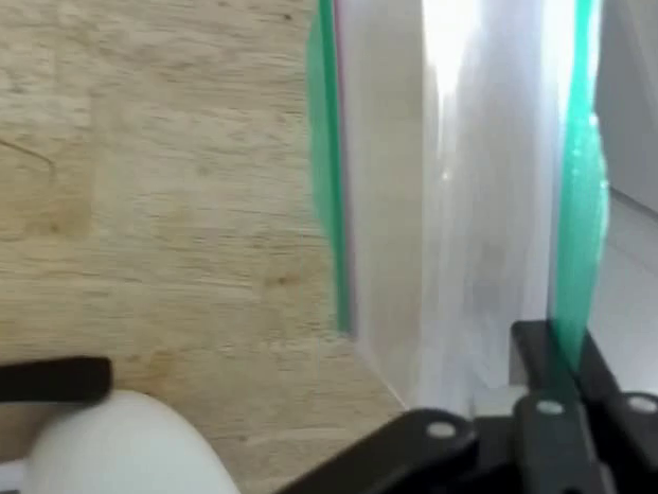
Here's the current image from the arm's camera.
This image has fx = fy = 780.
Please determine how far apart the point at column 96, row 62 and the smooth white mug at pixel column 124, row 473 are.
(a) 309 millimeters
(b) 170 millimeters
(b)

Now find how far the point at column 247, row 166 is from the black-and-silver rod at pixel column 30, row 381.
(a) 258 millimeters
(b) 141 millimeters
(b)

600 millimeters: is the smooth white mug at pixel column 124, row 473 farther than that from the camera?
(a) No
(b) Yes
(a)

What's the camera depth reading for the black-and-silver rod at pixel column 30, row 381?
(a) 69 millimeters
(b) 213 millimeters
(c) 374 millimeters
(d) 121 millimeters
(c)

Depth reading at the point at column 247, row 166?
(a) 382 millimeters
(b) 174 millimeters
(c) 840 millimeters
(a)

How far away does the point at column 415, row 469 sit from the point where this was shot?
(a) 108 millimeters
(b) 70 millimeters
(a)

